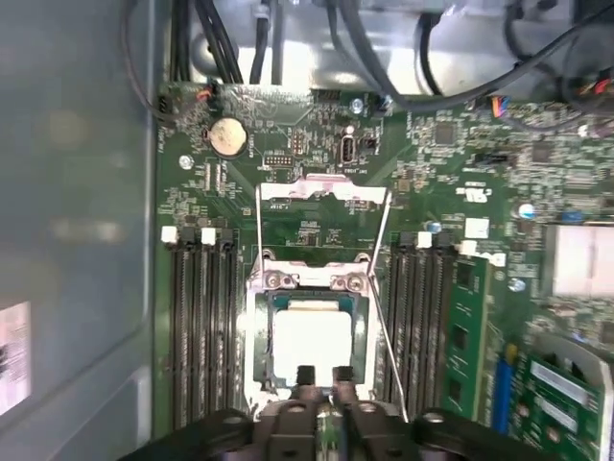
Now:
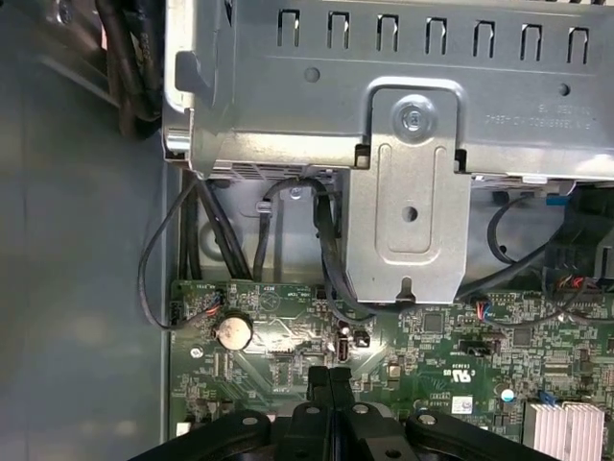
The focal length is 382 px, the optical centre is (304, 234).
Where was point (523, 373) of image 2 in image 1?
[542, 193]
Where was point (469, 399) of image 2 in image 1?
[484, 221]
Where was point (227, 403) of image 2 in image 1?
[220, 221]
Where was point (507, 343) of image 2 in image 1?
[526, 159]
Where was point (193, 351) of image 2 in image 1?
[182, 160]
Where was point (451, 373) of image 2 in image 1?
[464, 191]
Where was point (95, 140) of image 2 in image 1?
out of view
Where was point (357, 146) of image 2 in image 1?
out of view
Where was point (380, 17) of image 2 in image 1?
out of view
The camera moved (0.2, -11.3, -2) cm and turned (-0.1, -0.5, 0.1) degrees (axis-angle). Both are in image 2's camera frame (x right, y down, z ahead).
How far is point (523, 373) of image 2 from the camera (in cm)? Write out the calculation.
In image 1: (542, 193)
Lens distortion: small
Corrected for the turn = (542, 193) rotated by (0.1, 0.5, -0.1) degrees = (547, 192)
Shift in y = 192 - 373 = -181 px
Pixels from centre = 192 - 234 = -42 px
Depth = (focal length * move down - pixels from centre * move ahead) / shift = (382 * (-11.3) - (-42) * (-2)) / (-181) = (-4316.6 - 84) / (-181) = -4400.6 / (-181) = 24.3 cm
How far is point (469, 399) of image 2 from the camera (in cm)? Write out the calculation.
In image 1: (484, 221)
Lens distortion: small
Corrected for the turn = (484, 221) rotated by (0.1, 0.5, -0.1) degrees = (488, 220)
Shift in y = 220 - 399 = -179 px
Pixels from centre = 220 - 234 = -14 px
Depth = (focal length * move down - pixels from centre * move ahead) / shift = (382 * (-11.3) - (-14) * (-2)) / (-179) = (-4316.6 - 28) / (-179) = -4344.6 / (-179) = 24.3 cm
